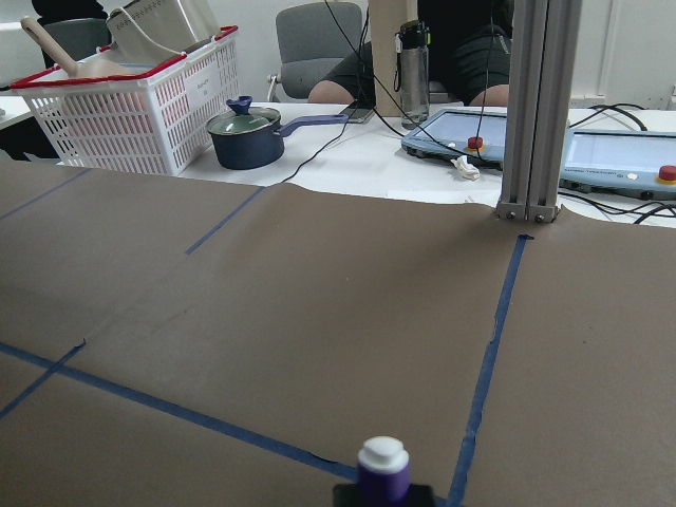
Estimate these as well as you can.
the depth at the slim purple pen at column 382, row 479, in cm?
about 13.2 centimeters
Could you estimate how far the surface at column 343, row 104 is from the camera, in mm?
about 1401 millimeters
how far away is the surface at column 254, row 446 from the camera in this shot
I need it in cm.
about 39.2 centimeters
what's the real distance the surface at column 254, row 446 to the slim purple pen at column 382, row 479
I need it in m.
about 0.288 meters
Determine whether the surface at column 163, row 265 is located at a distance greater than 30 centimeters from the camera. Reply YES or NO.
YES
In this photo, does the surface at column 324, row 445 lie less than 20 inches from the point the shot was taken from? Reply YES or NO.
YES
